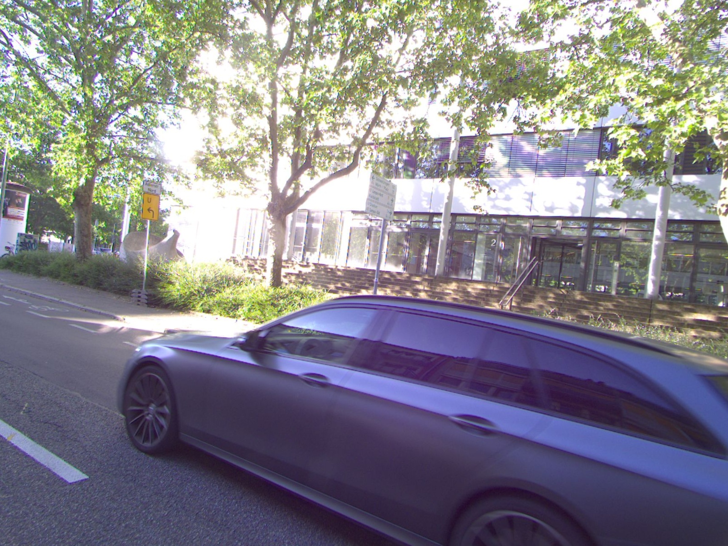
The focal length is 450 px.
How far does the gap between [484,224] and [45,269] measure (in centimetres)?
1865

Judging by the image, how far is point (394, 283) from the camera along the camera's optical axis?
18.1 meters

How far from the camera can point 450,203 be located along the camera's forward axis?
18420mm

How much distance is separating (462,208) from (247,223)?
1627 centimetres

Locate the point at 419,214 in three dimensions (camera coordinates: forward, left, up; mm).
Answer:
(23679, -2958, 2962)

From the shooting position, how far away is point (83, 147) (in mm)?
16918

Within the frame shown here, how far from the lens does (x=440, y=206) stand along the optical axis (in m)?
22.8

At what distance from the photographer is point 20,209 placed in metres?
24.8

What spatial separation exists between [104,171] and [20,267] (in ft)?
16.8

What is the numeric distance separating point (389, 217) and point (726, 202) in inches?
234

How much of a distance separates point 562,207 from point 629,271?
116 feet

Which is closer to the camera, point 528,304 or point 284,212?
point 284,212

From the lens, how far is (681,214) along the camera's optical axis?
17347mm

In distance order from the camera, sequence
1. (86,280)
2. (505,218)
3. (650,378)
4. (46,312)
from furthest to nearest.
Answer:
(505,218), (86,280), (46,312), (650,378)

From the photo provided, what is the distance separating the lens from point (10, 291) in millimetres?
14131

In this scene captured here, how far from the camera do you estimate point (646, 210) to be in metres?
18.0

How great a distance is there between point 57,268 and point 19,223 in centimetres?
1117

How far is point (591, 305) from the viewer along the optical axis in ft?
47.6

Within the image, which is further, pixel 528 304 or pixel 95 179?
pixel 95 179

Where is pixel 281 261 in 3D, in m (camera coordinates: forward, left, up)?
(11.94, 2.18, 0.29)

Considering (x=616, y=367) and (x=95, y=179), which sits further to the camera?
(x=95, y=179)

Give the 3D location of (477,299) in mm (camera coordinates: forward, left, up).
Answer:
(15914, -4057, -909)

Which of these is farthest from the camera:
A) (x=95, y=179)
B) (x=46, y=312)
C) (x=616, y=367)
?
(x=95, y=179)
